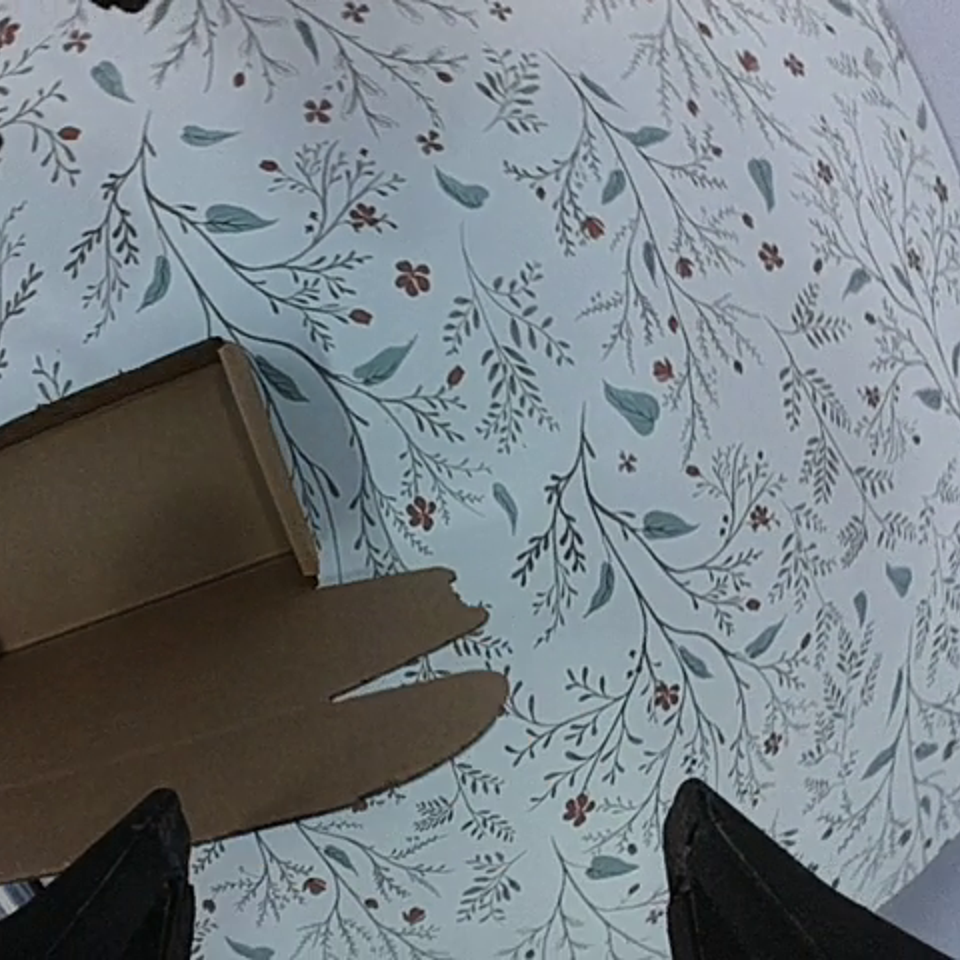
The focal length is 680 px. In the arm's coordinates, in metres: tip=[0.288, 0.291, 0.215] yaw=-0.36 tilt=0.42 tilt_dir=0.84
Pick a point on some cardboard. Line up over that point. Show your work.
Cardboard: pixel (143, 569)
Spot straight below the gripper: (402, 753)
Offset right in the image ~ -0.091 m
Offset up in the image ~ 0.009 m
Image right, in the arm's axes = (cos(yaw), sin(yaw)) = (cos(-0.36), sin(-0.36)) = (0.936, -0.352)
Image up, in the arm's axes = (-sin(yaw), cos(yaw)) = (0.352, 0.936)
Move = offset right * image right + offset up * image up = -0.091 * (0.936, -0.352) + 0.009 * (0.352, 0.936) = (-0.082, 0.040) m
Target = tip + move = (0.288, 0.291) + (-0.082, 0.040) = (0.206, 0.331) m
Distance to move = sqrt((-0.082)**2 + 0.040**2) = 0.091 m
Lined up already (within 0.02 m)? 0.091 >= 0.02, so no
